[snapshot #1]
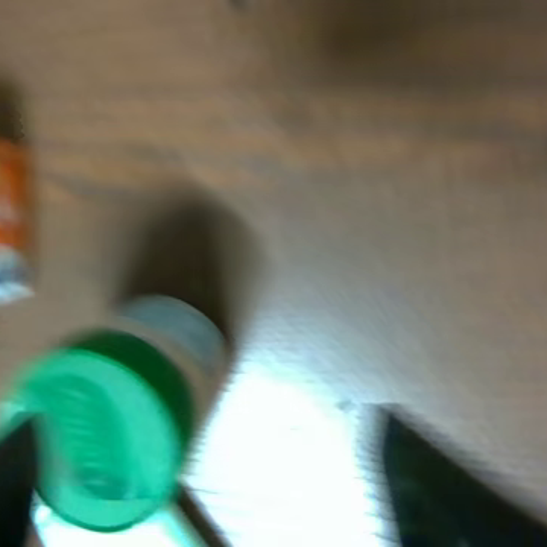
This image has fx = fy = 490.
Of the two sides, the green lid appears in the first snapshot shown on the left.
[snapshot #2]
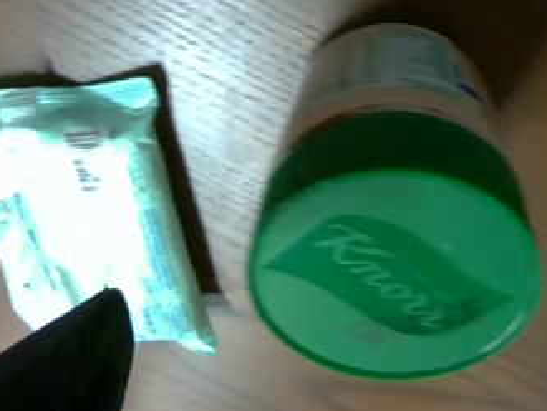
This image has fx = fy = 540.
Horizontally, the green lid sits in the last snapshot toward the right.
